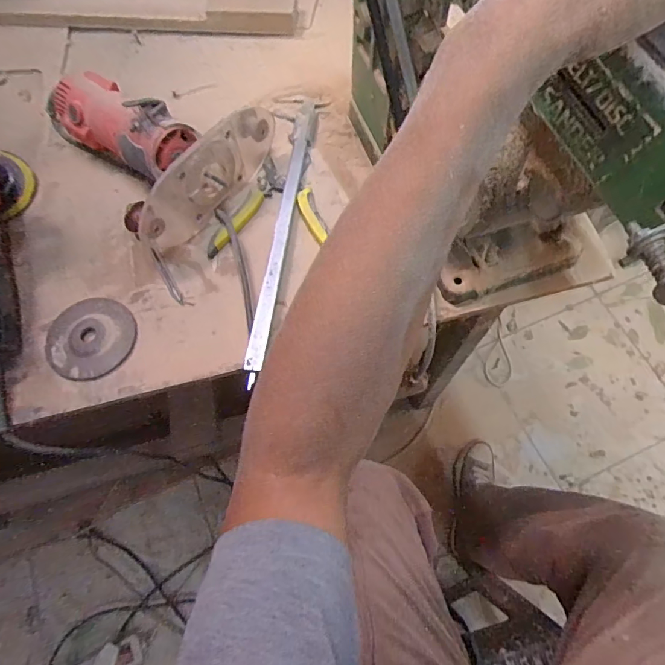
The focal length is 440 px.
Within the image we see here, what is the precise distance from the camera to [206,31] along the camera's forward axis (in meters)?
0.612

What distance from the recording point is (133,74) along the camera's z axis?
1.908 ft

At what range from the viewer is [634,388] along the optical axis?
1140mm

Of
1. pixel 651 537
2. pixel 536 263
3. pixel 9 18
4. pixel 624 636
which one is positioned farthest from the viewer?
pixel 9 18

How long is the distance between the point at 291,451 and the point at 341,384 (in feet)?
0.141

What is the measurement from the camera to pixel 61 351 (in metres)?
0.430

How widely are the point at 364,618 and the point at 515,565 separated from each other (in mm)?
431

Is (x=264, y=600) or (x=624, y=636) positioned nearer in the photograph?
(x=264, y=600)

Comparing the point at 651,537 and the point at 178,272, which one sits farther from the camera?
the point at 651,537

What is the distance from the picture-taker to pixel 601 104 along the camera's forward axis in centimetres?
23.0

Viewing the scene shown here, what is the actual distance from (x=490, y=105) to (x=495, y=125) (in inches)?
0.43

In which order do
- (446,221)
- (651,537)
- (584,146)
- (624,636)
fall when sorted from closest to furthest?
1. (446,221)
2. (584,146)
3. (624,636)
4. (651,537)

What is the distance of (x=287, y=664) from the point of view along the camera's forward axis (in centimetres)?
17.0

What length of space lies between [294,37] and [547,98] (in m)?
0.486

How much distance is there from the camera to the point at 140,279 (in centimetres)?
47.4

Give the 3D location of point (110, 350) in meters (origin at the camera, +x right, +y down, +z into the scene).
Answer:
(-0.222, 0.018, 0.436)

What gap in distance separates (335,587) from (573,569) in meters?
0.572

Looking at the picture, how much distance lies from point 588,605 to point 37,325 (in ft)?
2.369

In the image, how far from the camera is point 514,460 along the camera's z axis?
1.077 metres

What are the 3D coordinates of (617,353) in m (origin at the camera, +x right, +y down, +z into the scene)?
(0.765, 0.056, 1.174)

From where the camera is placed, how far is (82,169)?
0.528 m

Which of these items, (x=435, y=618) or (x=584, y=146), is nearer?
(x=584, y=146)

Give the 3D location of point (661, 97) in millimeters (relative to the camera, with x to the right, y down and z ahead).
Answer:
(151, -108, 201)
